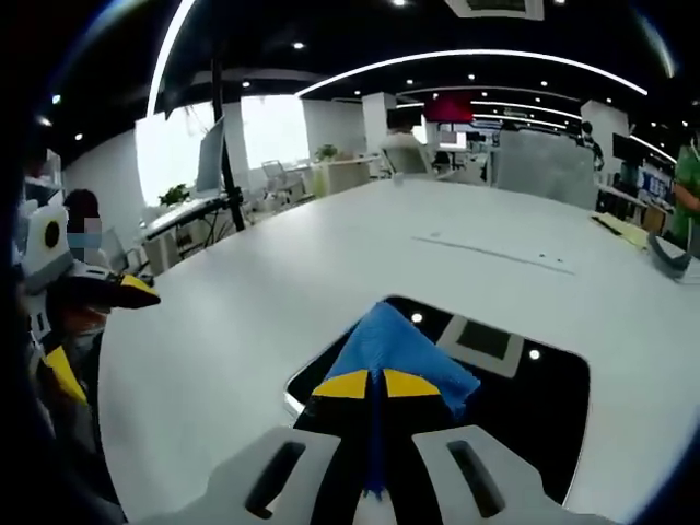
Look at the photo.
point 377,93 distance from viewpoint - 475 centimetres
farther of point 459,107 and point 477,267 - point 459,107
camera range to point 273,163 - 361 centimetres
